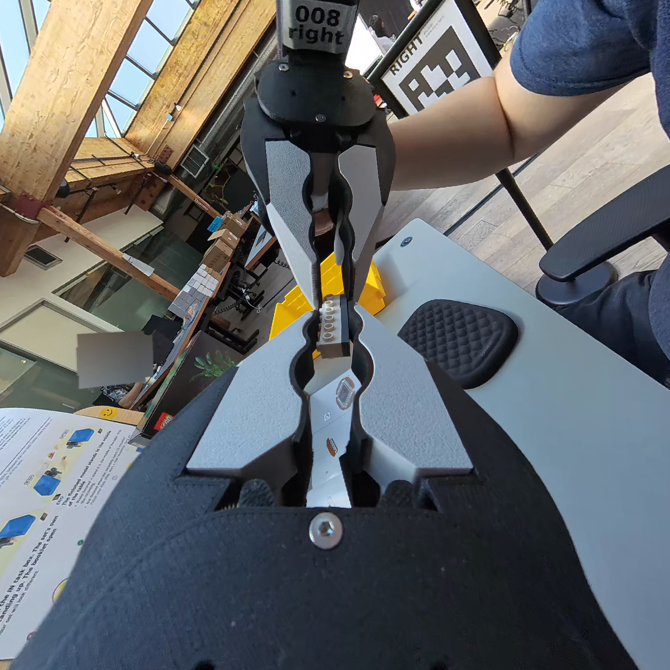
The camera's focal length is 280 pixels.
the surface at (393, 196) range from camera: 301.0 cm
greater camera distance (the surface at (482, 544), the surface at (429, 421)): the surface at (429, 421)
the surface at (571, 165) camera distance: 145.7 cm
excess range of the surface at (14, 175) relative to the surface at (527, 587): 345.1 cm
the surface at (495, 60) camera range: 63.7 cm
